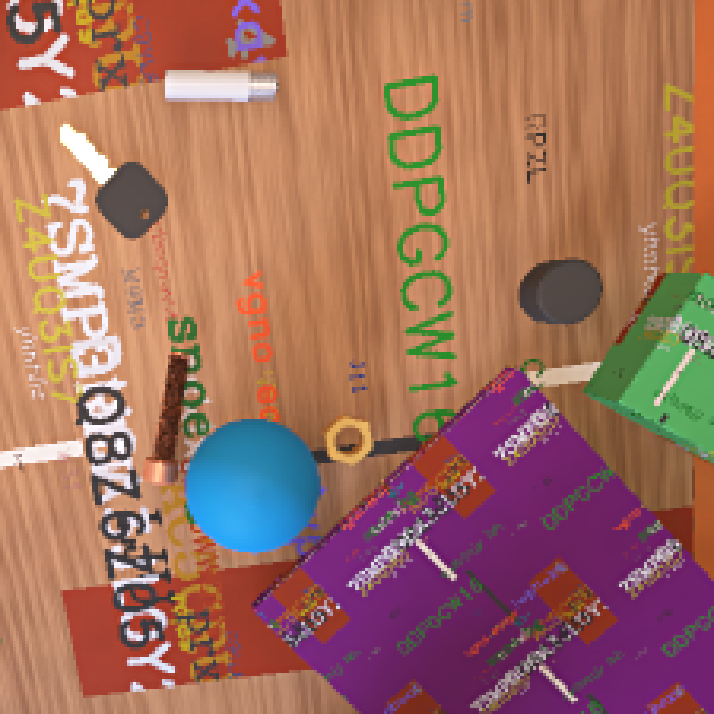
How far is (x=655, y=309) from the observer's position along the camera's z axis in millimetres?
406

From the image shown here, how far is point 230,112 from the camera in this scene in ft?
1.277

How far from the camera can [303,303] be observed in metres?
0.399

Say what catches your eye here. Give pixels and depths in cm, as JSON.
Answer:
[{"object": "nut", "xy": [360, 449], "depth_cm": 39.9}, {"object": "battery", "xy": [220, 87], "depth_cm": 37.8}, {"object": "cylinder", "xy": [560, 290], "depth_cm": 39.1}, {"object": "key", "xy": [122, 188], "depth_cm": 38.1}, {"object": "bolt", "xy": [169, 420], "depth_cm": 38.2}, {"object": "ball", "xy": [252, 487], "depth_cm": 34.5}]

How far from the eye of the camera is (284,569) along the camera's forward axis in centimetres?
40.6

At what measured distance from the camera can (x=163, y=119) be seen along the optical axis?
385mm

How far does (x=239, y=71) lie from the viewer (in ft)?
1.253

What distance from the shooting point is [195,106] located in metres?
0.387
